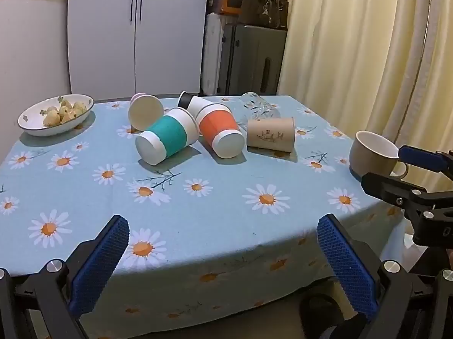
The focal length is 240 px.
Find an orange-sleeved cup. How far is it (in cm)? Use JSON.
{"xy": [218, 126], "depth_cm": 39.7}
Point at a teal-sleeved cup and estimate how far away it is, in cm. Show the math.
Location: (173, 131)
Opposite edges: (138, 152), (193, 119)
Apparent span = √((193 - 138)² + (152 - 119)²) = 64 px
Actual span ≈ 10.7 cm
Distance = focal length × actual span / apparent span = 240 × 10.7 / 64 = 40.1 cm
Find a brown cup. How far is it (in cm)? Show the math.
Location: (265, 133)
Opposite edges: (270, 118), (270, 149)
Apparent span = 149 - 118 = 31 px
Actual span ≈ 5.6 cm
Distance = focal length × actual span / apparent span = 240 × 5.6 / 31 = 43.4 cm
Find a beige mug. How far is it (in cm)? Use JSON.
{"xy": [373, 152], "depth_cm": 35.0}
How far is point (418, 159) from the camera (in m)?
0.19
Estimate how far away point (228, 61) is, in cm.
139.1
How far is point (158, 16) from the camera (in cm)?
139.5
